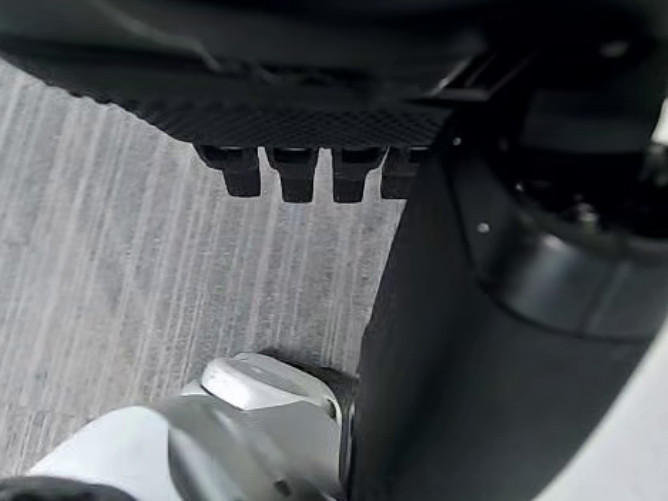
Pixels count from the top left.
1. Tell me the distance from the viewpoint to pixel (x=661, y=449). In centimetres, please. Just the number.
16.8
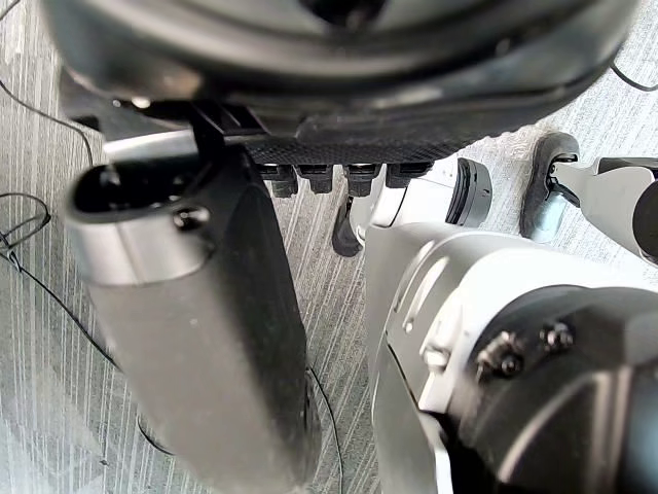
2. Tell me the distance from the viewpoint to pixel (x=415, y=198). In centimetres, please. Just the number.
25.5
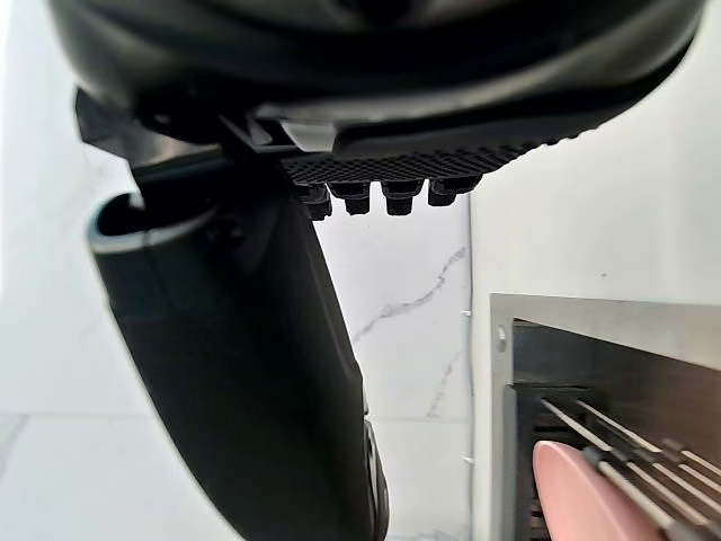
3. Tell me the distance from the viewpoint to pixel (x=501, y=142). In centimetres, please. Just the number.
6.2
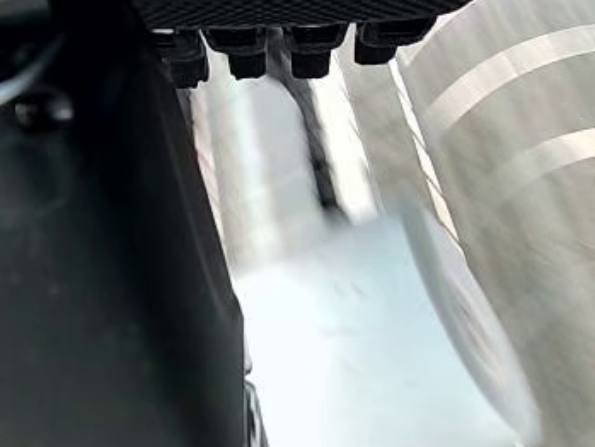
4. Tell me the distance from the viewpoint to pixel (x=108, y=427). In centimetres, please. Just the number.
6.3
